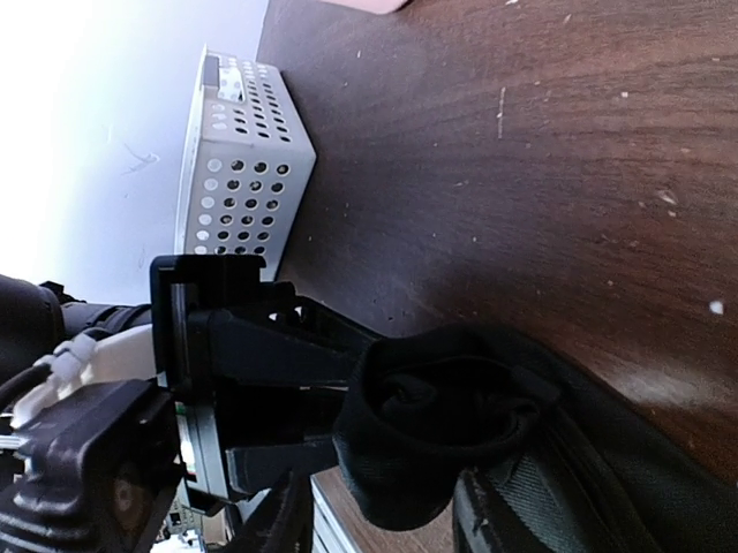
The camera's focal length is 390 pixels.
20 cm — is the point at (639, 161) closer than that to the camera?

yes

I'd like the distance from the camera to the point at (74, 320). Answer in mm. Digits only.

148

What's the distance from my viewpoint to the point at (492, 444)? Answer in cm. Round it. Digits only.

9

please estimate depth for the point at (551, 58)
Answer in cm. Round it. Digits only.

10

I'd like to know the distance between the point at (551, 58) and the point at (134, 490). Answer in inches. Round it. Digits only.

6

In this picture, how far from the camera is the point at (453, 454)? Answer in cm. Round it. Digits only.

8

